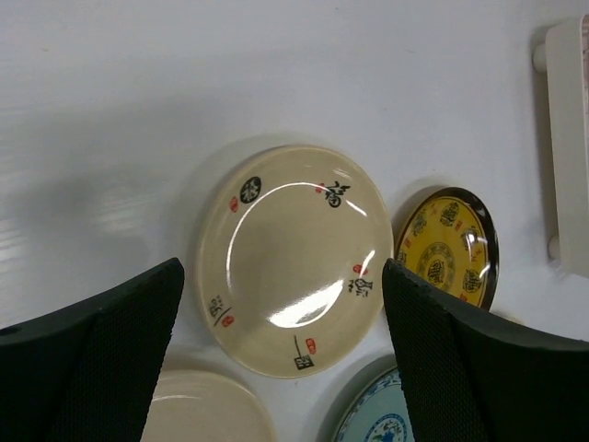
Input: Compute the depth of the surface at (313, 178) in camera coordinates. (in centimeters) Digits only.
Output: 25.1
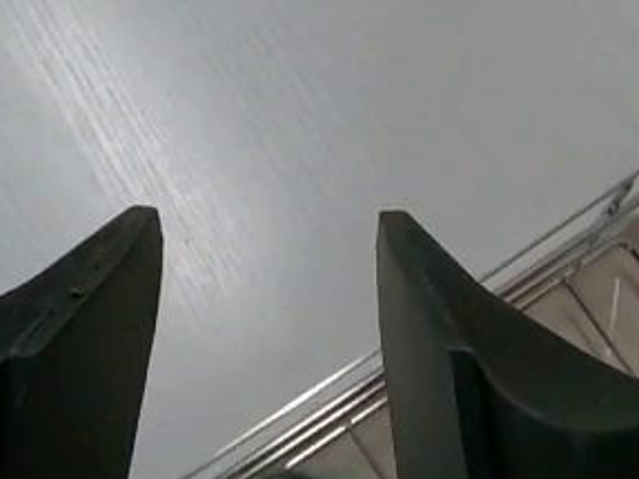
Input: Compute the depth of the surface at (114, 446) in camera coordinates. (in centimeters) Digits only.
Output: 11.5
